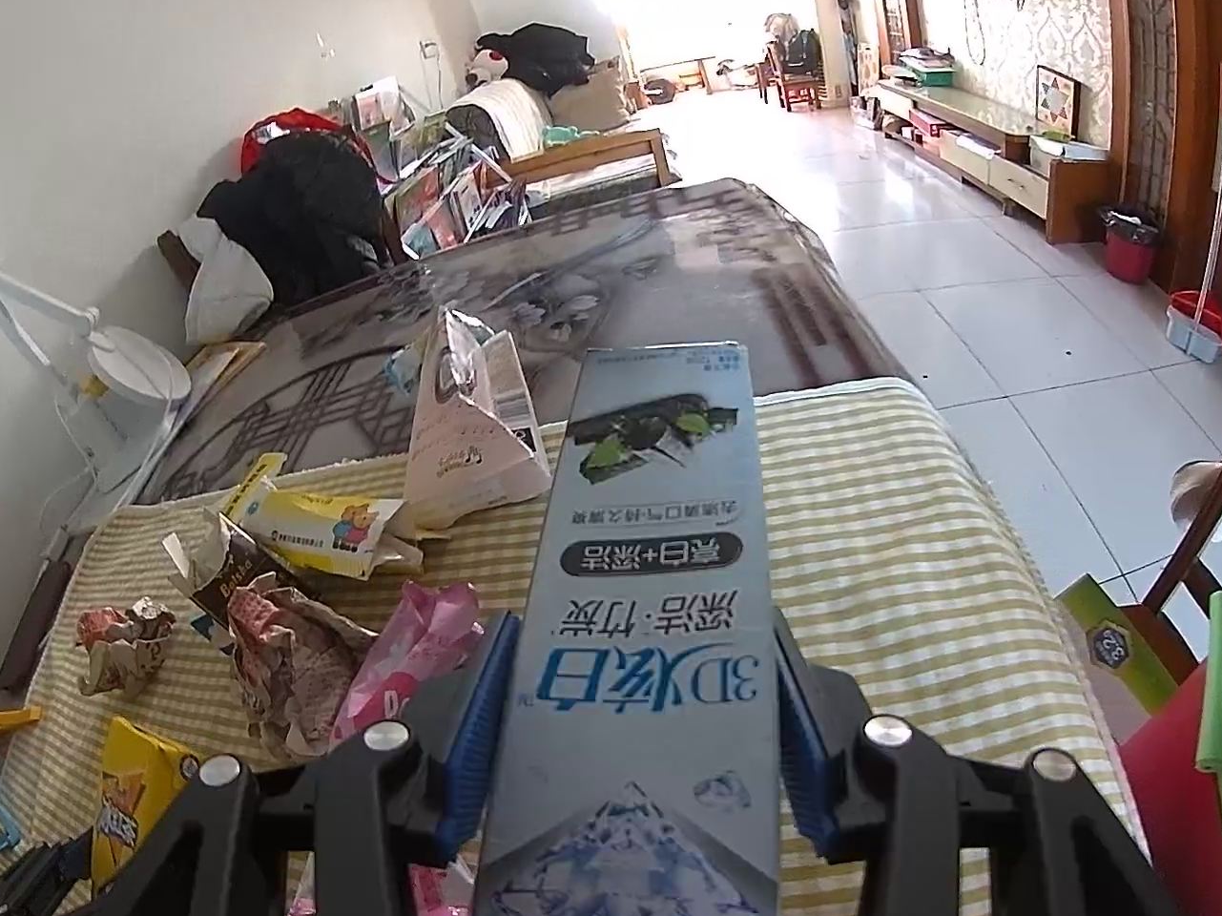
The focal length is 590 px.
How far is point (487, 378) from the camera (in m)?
0.361
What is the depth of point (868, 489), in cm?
26.0
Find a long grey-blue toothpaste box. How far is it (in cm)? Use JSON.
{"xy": [652, 639], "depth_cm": 10.3}
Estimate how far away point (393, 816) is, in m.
0.062
